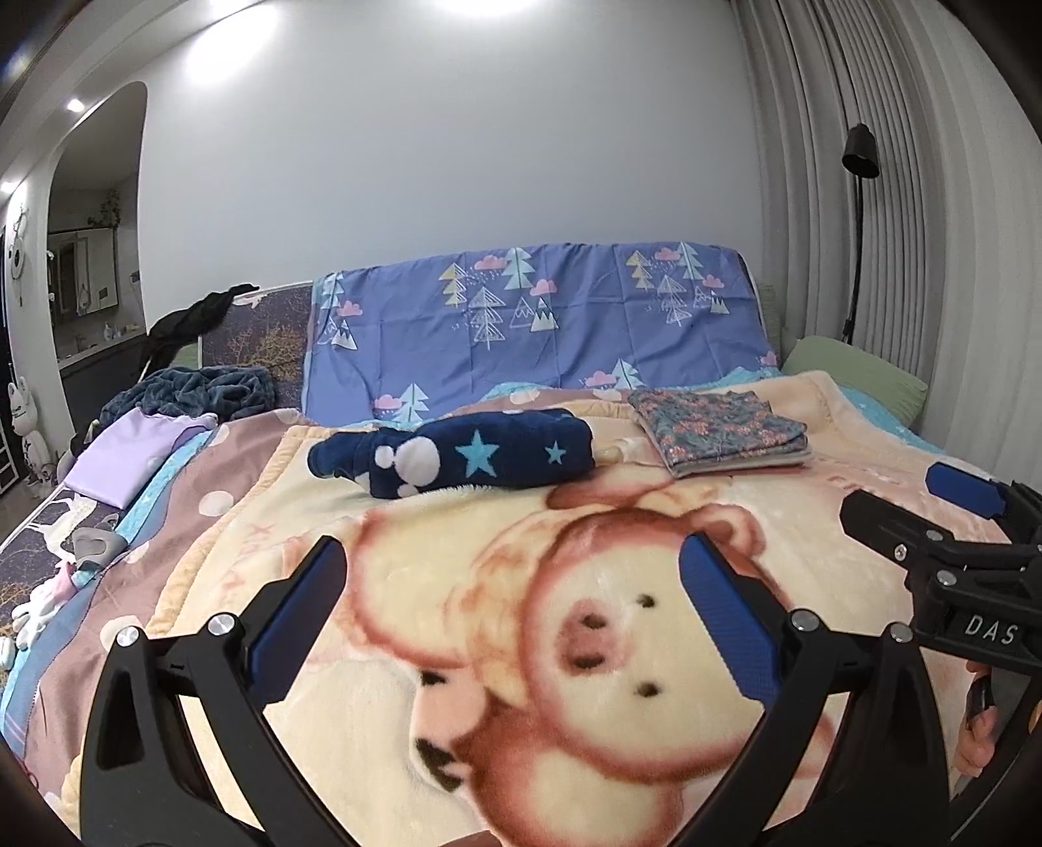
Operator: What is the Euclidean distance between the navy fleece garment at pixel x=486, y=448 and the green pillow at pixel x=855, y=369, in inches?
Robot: Roughly 44.2 inches in a straight line.
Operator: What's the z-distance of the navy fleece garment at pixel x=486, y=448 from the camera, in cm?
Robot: 49.7 centimetres.
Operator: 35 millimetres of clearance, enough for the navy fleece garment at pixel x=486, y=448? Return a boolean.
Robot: False
